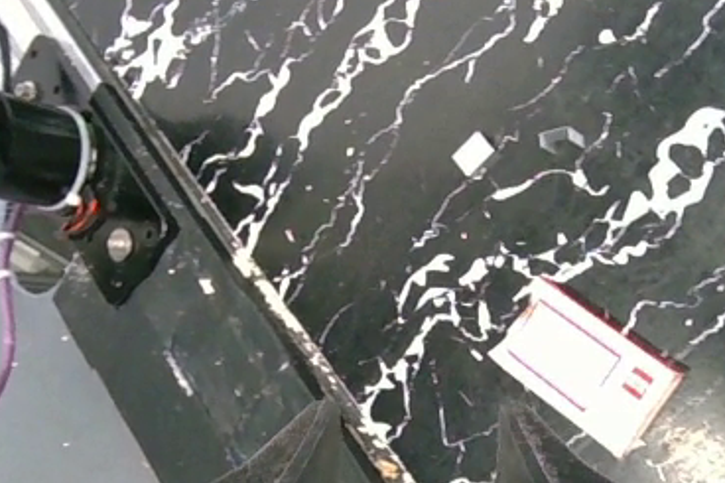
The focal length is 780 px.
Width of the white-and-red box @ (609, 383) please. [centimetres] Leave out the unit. 3.9
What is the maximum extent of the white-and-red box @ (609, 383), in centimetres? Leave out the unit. 6.6
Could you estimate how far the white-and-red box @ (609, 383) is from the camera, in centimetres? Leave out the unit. 29.5
